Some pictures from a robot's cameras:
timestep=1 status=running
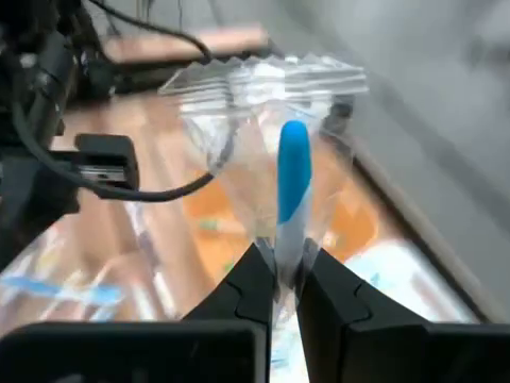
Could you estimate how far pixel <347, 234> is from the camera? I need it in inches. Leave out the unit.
17.3
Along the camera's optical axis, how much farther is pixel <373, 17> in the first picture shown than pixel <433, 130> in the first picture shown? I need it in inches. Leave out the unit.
23.5
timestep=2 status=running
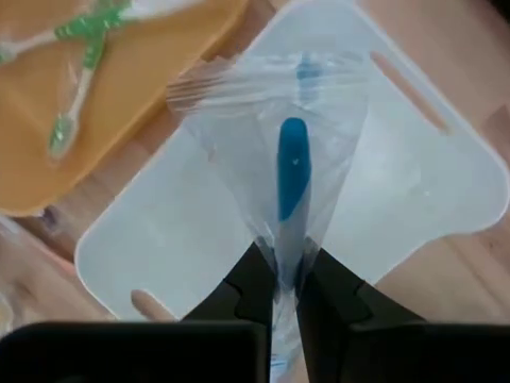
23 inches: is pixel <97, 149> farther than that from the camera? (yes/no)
no
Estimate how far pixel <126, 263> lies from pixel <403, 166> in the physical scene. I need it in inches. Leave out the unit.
8.6
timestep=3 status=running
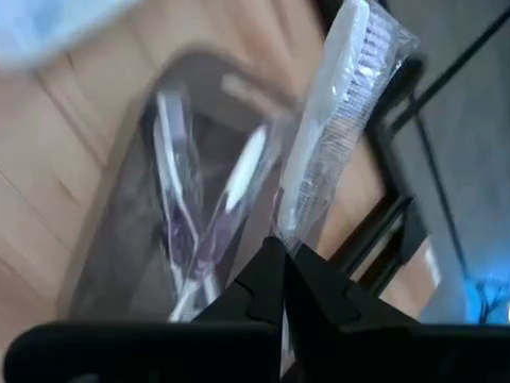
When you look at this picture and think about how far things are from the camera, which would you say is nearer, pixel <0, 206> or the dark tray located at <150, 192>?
pixel <0, 206>
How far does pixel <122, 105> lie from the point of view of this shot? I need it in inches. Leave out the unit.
9.2
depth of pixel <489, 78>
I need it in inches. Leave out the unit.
98.1
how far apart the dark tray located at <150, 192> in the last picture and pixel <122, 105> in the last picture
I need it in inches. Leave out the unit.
2.5
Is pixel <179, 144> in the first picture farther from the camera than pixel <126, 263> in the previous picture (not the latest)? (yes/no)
yes
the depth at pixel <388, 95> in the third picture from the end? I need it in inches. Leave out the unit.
92.7
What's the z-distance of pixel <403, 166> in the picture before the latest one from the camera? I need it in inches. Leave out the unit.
9.1
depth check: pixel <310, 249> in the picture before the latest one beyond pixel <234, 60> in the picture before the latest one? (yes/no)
no
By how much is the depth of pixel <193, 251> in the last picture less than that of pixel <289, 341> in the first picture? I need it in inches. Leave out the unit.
3.9
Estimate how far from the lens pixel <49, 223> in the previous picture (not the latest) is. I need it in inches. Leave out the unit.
10.8
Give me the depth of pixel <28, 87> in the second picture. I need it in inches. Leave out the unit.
9.7
